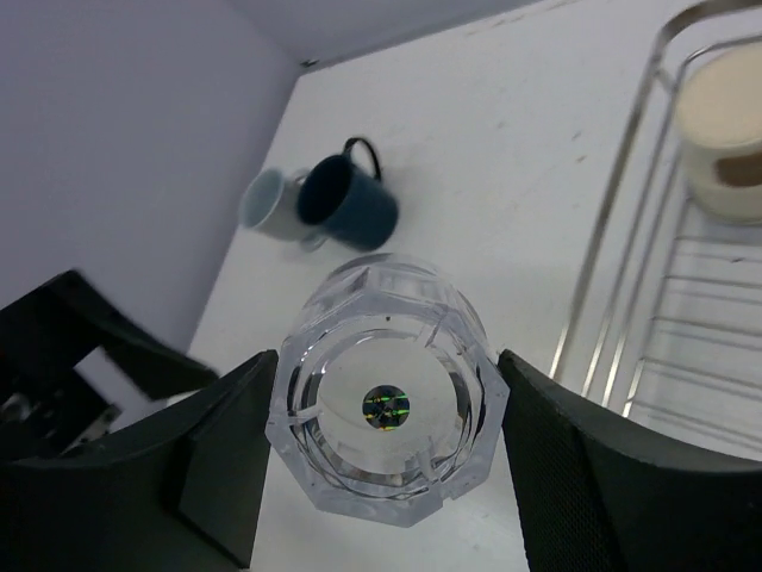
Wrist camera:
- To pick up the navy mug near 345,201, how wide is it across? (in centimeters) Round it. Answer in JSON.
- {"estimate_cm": 11}
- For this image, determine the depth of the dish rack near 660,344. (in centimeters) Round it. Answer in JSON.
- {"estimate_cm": 33}
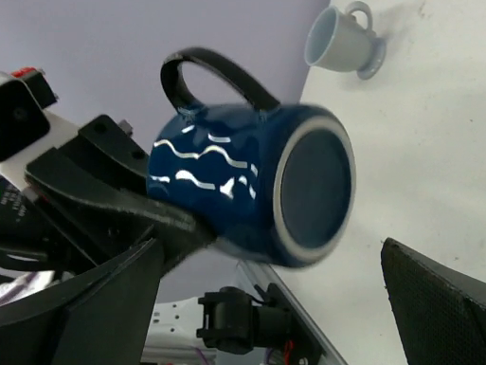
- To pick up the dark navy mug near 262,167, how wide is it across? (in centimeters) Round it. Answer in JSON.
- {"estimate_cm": 6}
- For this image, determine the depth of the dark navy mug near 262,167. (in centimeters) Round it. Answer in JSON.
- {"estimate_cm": 15}
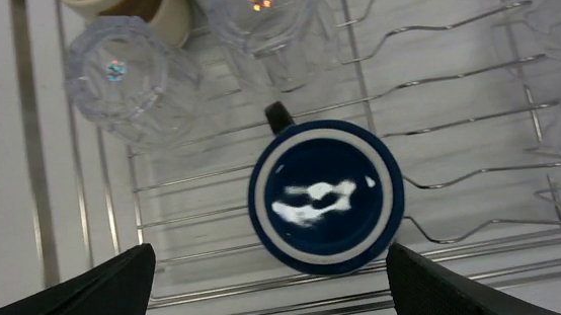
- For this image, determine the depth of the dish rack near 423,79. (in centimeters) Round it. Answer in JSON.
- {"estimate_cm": 31}
